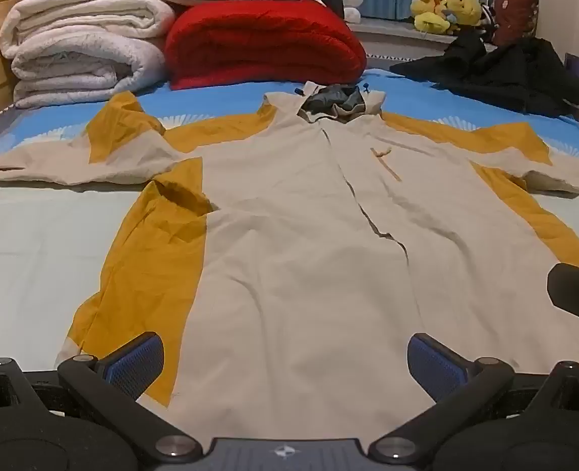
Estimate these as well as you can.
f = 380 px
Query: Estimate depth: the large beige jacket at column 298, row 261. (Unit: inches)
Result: The large beige jacket at column 298, row 261 sits about 15.3 inches away.
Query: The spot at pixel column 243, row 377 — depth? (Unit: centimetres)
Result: About 29.0 centimetres.
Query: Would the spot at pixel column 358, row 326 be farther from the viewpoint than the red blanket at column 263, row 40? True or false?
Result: False
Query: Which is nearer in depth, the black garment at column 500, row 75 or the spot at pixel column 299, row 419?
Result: I'd say the spot at pixel column 299, row 419.
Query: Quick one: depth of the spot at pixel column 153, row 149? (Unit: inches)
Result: The camera is 22.2 inches from the spot at pixel column 153, row 149.
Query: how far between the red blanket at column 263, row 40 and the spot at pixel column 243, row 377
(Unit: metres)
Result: The distance is about 0.921 metres.
